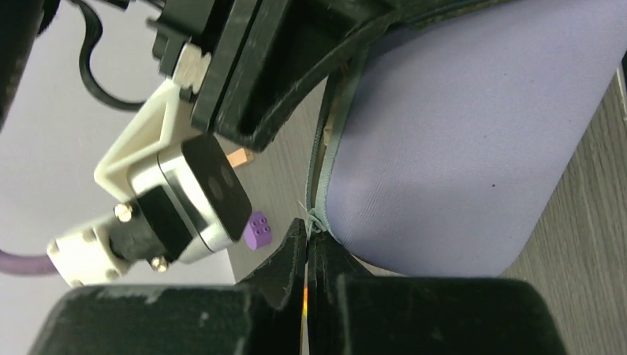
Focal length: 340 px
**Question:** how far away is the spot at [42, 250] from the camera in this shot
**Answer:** About 60.1 cm

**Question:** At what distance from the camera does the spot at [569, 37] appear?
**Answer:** About 10.5 cm

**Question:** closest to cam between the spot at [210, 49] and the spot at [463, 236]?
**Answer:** The spot at [210, 49]

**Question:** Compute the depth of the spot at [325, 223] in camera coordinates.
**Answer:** About 11.9 cm

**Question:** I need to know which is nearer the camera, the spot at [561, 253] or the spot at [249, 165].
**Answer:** The spot at [561, 253]

